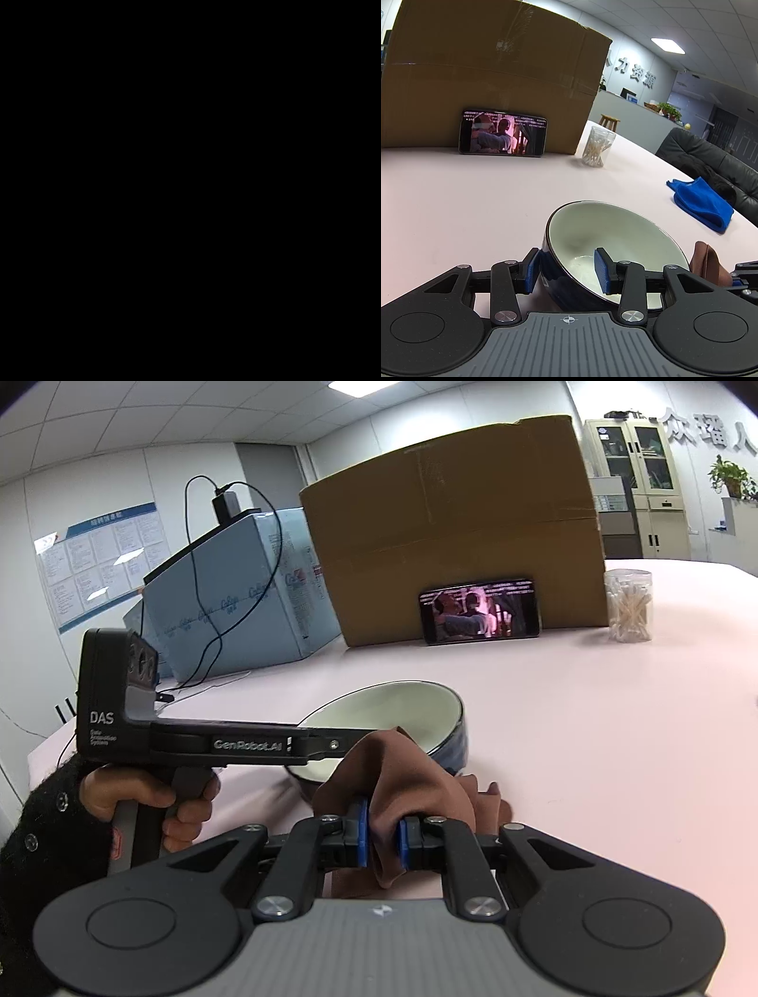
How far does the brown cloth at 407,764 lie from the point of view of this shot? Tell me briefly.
Approximately 12.1 cm.

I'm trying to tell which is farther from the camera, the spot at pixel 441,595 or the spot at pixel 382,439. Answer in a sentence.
The spot at pixel 382,439 is the more distant one.

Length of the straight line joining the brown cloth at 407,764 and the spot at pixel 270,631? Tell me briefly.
Best guess: 56.1 cm.

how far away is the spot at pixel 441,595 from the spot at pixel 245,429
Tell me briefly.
roughly 368.6 cm

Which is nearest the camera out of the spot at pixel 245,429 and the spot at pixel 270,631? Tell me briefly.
The spot at pixel 270,631.

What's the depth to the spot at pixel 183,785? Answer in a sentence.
The spot at pixel 183,785 sits about 19.6 cm away.

